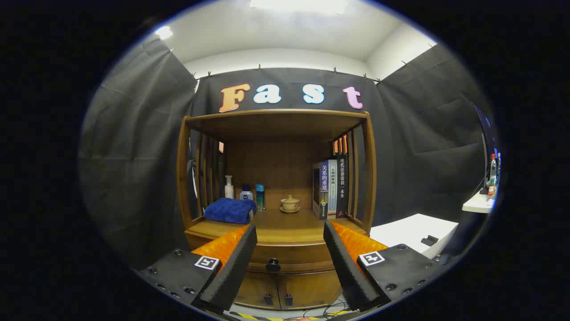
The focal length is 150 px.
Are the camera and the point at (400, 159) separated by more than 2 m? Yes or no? No
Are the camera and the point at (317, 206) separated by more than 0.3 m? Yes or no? Yes
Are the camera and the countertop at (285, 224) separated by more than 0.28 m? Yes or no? Yes
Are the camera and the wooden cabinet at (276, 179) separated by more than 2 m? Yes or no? No
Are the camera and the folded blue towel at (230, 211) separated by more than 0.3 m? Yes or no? Yes
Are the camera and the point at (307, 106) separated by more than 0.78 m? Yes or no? Yes
